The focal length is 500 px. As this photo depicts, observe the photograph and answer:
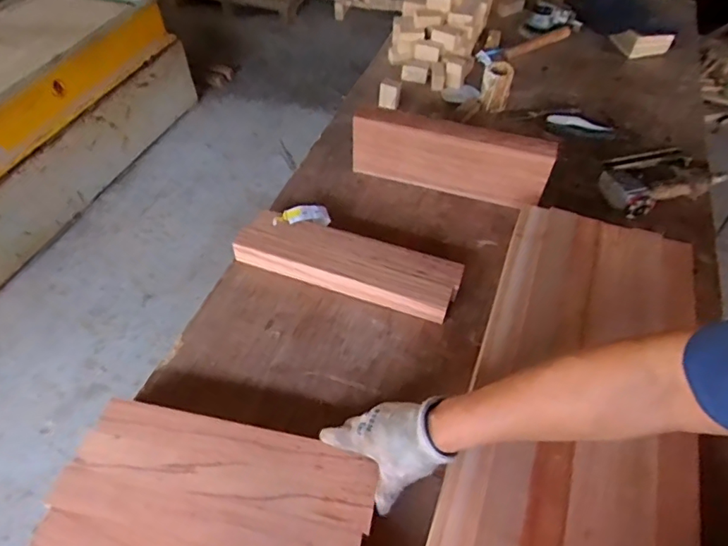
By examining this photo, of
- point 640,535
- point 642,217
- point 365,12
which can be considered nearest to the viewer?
point 640,535

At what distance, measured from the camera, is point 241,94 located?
2.158m

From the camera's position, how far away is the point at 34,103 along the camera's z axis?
1576 millimetres

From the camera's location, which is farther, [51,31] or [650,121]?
[51,31]

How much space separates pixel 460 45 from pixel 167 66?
1.264 m

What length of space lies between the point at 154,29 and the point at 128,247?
2.527ft

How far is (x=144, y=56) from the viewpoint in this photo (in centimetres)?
178.8

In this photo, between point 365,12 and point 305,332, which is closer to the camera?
point 305,332

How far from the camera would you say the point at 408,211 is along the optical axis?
932 millimetres

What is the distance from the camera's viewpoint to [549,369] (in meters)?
0.480

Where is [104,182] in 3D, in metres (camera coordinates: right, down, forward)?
(-0.992, -0.347, 1.905)

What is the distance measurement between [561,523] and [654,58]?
112.7 centimetres

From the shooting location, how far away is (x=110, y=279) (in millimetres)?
1685

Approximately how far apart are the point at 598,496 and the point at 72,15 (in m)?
1.977

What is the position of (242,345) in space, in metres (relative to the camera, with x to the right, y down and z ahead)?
(-0.192, 0.114, 0.785)

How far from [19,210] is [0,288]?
267 mm

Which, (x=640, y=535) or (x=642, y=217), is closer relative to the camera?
(x=640, y=535)

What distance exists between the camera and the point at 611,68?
1091mm

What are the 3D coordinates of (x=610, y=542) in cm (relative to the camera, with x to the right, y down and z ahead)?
(26.1, 28.6, 52.8)

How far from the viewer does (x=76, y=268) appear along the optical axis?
5.635ft

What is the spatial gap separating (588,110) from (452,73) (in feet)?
0.987

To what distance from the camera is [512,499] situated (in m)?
0.553

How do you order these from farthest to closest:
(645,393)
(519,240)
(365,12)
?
(365,12) > (519,240) > (645,393)
